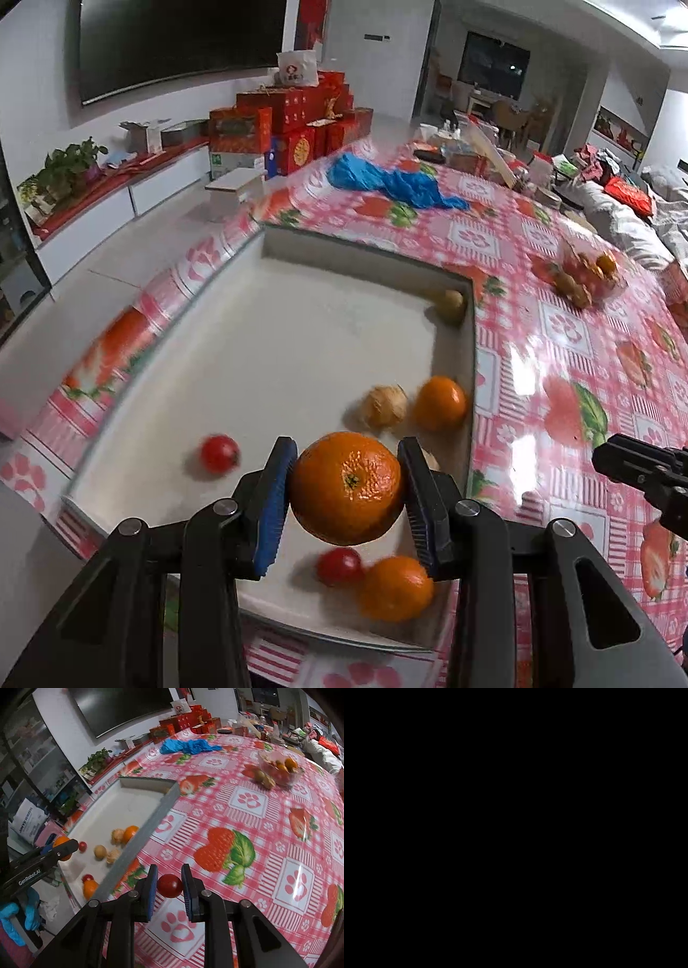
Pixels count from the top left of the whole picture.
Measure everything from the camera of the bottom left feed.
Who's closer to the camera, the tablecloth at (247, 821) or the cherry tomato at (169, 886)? cherry tomato
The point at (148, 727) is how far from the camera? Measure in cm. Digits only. 170.9
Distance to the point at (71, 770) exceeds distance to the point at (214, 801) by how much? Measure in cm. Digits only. 79.3
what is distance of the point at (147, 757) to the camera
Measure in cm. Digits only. 42.1
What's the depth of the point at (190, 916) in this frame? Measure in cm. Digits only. 6.7
